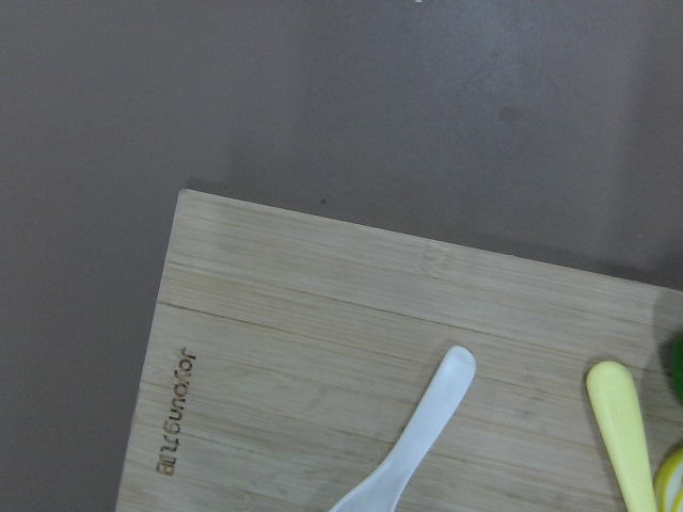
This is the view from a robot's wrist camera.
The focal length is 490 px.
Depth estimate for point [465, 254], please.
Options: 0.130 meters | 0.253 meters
0.253 meters
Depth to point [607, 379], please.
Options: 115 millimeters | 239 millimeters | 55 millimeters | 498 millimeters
239 millimeters
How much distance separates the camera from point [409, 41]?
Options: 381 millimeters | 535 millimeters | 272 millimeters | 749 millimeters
272 millimeters
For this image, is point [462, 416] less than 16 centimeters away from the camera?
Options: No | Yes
No
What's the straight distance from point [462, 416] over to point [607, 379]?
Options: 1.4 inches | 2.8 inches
2.8 inches
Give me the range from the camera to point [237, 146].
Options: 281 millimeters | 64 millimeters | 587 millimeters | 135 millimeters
281 millimeters
